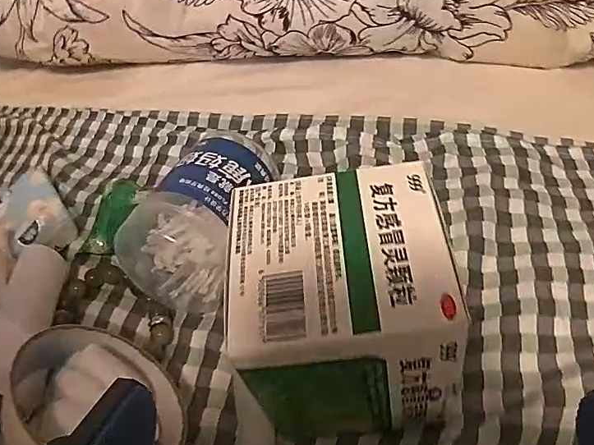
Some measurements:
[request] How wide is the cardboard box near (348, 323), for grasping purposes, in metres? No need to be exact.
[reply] about 0.08 metres
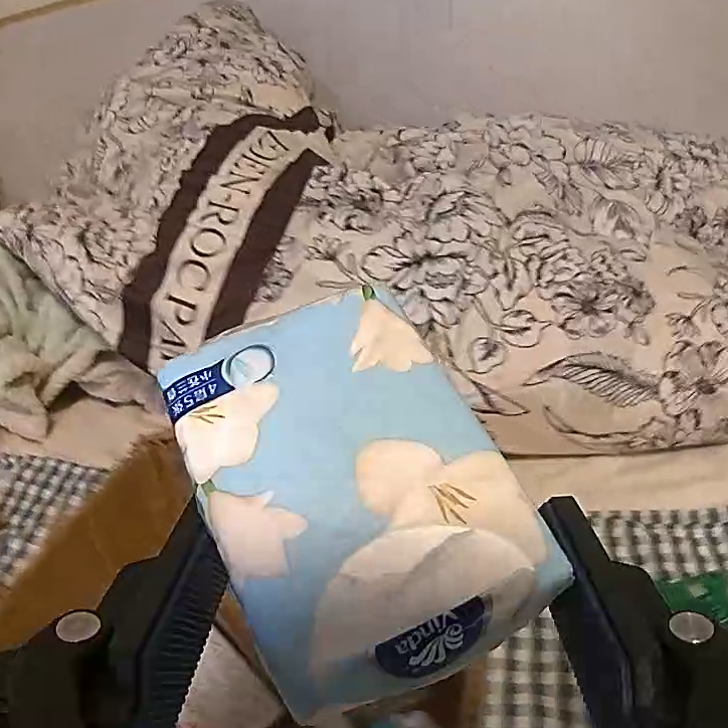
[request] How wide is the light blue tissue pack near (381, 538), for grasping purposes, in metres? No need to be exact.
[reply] about 0.05 metres
